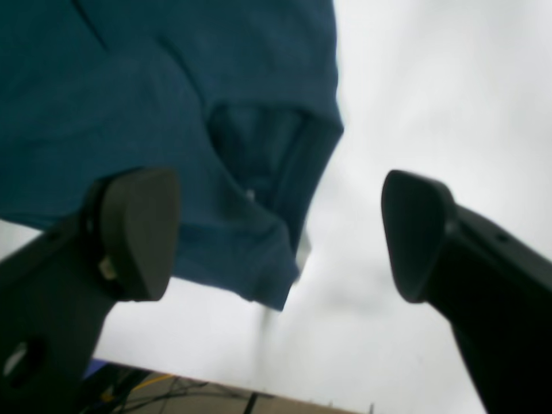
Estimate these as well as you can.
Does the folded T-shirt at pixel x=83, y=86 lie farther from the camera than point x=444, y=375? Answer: Yes.
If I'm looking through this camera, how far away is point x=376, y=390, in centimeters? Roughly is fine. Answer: About 20 cm.
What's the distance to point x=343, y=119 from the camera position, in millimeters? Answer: About 201 mm.
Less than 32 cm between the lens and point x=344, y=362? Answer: Yes.
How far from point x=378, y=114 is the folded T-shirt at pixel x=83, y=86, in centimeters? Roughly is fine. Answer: About 21 cm.
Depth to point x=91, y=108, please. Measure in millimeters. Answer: About 227 mm.
